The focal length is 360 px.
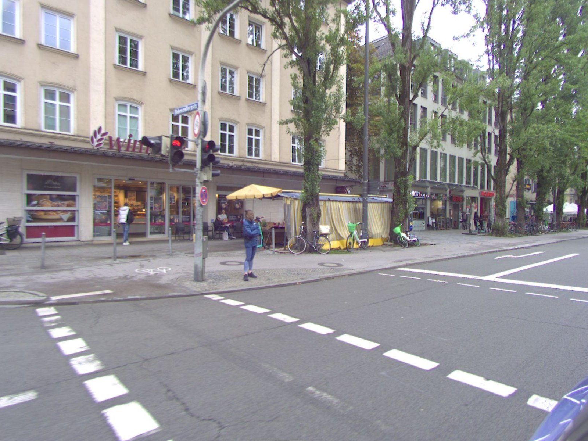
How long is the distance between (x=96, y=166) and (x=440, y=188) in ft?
98.9

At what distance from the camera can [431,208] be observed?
4145 cm

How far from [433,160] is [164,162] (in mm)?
29138

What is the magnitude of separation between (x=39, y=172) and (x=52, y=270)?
259 inches

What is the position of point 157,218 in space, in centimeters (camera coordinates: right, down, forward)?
(-647, -10, 1707)

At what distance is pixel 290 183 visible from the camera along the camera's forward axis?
22.3 m

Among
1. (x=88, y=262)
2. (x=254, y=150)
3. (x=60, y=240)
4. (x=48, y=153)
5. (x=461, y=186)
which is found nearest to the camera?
(x=88, y=262)

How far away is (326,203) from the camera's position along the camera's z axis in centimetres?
1552

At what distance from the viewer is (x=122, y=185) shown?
2065 centimetres

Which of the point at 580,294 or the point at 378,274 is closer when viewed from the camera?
the point at 580,294

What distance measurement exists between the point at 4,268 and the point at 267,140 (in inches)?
567

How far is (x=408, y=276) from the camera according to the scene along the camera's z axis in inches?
365

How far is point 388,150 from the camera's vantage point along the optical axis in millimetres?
16296

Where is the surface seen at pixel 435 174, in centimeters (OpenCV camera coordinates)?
(1357, -422, 3532)

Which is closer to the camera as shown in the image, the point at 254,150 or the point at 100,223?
the point at 100,223

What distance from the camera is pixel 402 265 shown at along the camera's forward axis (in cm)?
1173

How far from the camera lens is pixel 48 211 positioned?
14060 mm

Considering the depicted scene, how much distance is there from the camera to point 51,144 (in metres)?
13.0

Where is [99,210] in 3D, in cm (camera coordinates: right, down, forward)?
(-874, -45, 1613)

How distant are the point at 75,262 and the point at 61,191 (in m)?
5.31

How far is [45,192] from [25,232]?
1645 mm

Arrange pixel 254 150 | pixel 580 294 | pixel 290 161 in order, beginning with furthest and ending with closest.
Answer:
1. pixel 290 161
2. pixel 254 150
3. pixel 580 294

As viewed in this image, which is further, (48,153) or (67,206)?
(67,206)
